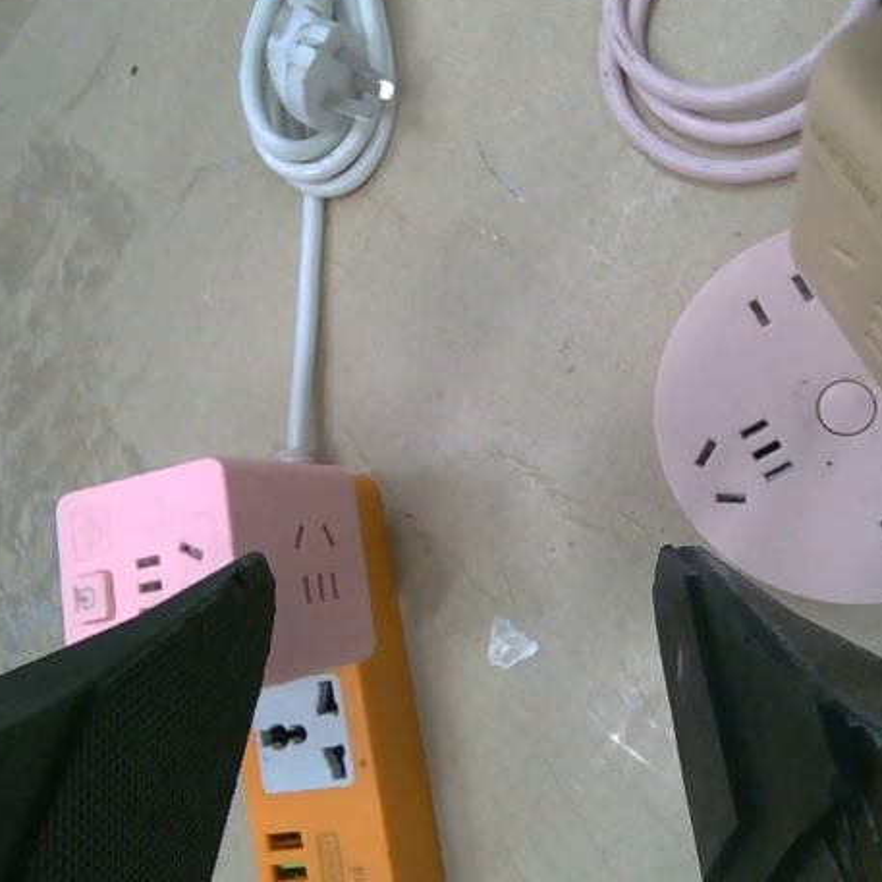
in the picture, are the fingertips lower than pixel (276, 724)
no

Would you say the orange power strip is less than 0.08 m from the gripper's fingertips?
no

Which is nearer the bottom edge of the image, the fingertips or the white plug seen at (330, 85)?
the fingertips

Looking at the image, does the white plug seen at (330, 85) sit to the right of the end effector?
no

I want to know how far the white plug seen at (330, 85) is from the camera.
0.273 m

